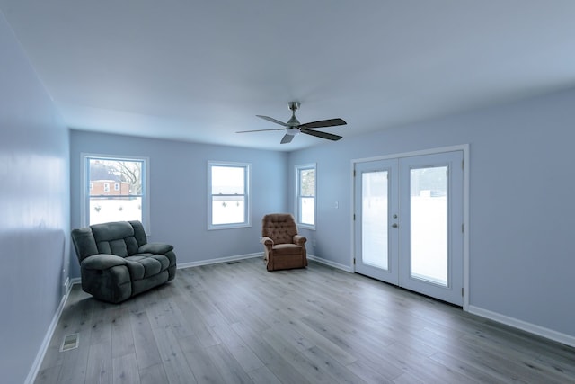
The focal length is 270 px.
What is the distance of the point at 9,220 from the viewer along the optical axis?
175 cm

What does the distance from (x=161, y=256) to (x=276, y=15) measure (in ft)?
12.9

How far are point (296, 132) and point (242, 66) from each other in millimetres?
1055

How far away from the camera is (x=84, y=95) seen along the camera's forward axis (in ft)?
9.69

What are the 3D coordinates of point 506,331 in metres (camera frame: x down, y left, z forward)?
(1.51, -2.38, 2.98)

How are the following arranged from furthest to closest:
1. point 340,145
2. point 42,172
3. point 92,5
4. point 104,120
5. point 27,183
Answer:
point 340,145 → point 104,120 → point 42,172 → point 27,183 → point 92,5

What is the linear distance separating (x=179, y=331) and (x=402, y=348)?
2.31 metres

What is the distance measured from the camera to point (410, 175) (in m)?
4.18

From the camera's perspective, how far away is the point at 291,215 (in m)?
6.05

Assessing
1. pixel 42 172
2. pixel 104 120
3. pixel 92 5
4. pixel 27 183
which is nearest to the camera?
pixel 92 5

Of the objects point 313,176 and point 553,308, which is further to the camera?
point 313,176

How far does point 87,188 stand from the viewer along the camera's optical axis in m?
4.63

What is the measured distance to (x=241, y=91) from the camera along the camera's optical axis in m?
2.82

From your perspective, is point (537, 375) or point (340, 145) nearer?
point (537, 375)

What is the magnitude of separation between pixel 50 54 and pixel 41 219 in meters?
1.46

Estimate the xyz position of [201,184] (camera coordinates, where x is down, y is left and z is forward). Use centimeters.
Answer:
(-15, 177, 568)

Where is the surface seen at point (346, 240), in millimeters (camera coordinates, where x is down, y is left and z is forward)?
(935, -1135, 5297)

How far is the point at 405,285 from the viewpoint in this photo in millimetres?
4242

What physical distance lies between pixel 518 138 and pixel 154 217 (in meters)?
5.60

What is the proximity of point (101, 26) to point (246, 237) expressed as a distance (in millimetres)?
4978

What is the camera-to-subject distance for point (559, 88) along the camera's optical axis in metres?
2.73

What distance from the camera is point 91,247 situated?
3963mm

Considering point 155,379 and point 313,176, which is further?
point 313,176
